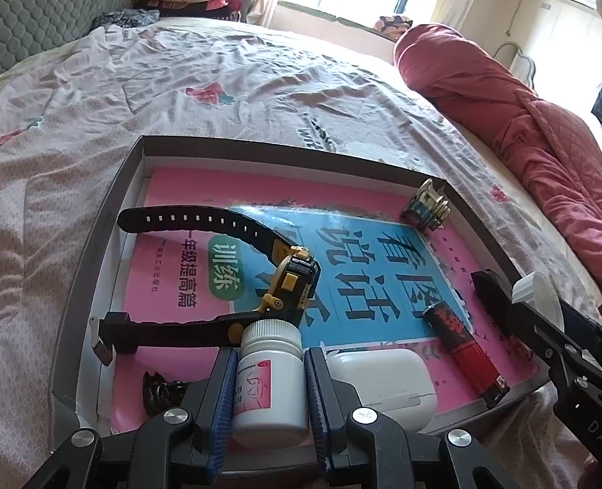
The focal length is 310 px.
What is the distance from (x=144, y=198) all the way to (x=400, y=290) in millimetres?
191

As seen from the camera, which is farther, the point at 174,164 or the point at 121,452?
the point at 174,164

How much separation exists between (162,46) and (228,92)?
0.307 meters

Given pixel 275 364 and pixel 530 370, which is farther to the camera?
pixel 530 370

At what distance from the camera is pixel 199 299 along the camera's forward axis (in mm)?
157

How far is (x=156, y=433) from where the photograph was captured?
61 mm

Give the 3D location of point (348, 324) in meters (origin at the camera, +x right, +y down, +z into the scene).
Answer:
(0.027, 0.045, 0.172)

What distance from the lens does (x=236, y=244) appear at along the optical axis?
0.196m

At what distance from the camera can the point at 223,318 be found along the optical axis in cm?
12.0

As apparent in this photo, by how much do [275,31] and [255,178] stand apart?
1.465 meters

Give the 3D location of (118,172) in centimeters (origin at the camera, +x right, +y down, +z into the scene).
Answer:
(-11.4, -4.9, 17.2)

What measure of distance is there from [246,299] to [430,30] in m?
1.098

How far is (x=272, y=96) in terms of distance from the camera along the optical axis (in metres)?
0.440

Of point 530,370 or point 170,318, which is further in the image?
point 530,370

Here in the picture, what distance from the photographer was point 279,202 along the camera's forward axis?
0.242 meters

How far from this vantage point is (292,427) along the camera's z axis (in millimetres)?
86

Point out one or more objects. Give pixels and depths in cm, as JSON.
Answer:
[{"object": "grey cardboard tray", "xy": [112, 212], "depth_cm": 15.8}, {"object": "red lighter", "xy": [461, 344], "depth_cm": 17.3}, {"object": "metal bulb socket", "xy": [428, 207], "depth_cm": 25.2}, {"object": "white pill bottle", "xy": [269, 400], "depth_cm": 9.1}, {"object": "dark hair clip", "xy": [160, 387], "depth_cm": 10.6}, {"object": "white earbud case", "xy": [380, 384], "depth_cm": 12.5}]

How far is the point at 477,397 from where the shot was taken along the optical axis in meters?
0.157
